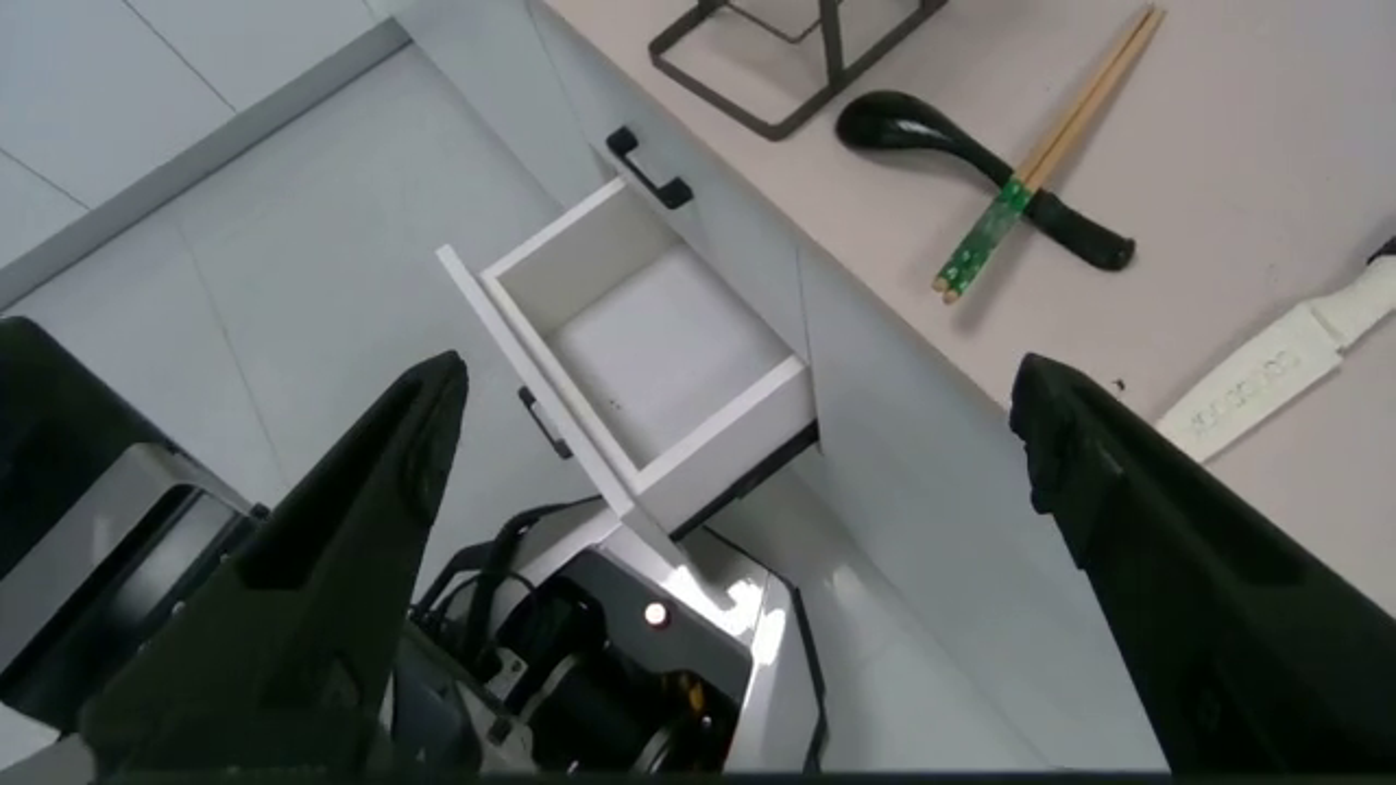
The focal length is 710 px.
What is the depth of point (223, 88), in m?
1.56
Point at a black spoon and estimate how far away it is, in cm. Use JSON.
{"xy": [888, 121], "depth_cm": 36.8}
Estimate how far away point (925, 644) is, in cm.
97.7
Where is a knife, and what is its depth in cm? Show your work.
Position in the image: (1288, 358)
Opposite edges: (1269, 325), (1314, 384)
Size in pixels = √((1314 − 1269)² + (384 − 325)²) = 74 px
Real size ≈ 2.9 cm
Distance from the camera = focal length × real size / size in pixels = 710 × 2.9 / 74 = 27.8 cm
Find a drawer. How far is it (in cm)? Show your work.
Position in the image: (670, 395)
Opposite edges: (524, 245), (745, 474)
Size in pixels = √((745 − 524)² + (474 − 245)²) = 318 px
Real size ≈ 34.3 cm
Distance from the camera = focal length × real size / size in pixels = 710 × 34.3 / 318 = 76.6 cm
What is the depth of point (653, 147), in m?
0.57
